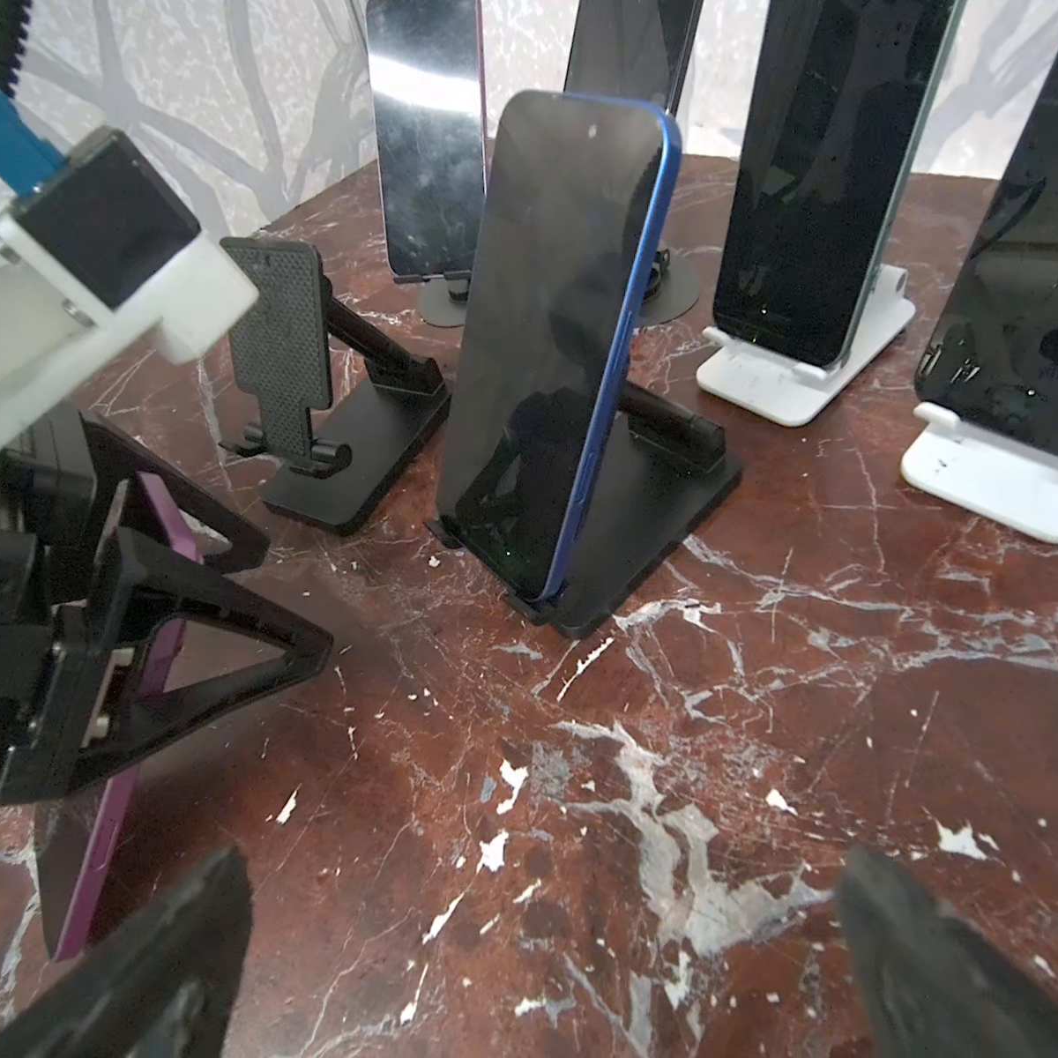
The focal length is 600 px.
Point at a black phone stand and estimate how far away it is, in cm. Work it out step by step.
Pixel: (666, 479)
Edges: (567, 636), (693, 413)
Span in pixels = √((693 - 567)² + (636 - 413)²) = 256 px
True span ≈ 11.0 cm
Depth = focal length × true span / span in pixels = 600 × 11.0 / 256 = 25.8 cm
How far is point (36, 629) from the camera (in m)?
0.139
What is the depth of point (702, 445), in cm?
27.1
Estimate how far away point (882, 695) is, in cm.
20.7
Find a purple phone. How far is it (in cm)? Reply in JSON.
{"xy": [78, 824], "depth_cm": 19.5}
